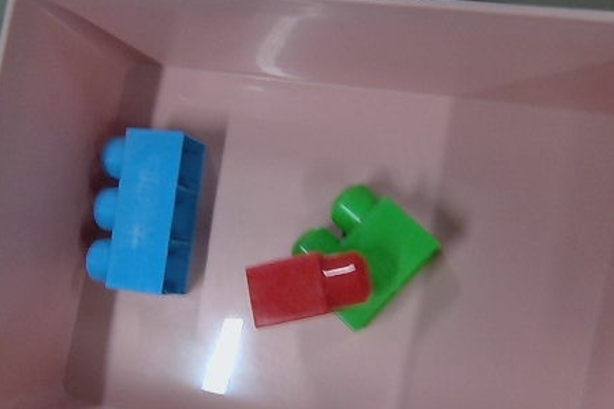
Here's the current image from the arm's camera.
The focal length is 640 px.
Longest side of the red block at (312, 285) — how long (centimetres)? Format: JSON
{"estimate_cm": 5.9}
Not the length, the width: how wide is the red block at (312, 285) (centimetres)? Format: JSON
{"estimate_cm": 2.9}
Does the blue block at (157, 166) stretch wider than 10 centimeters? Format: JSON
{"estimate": false}
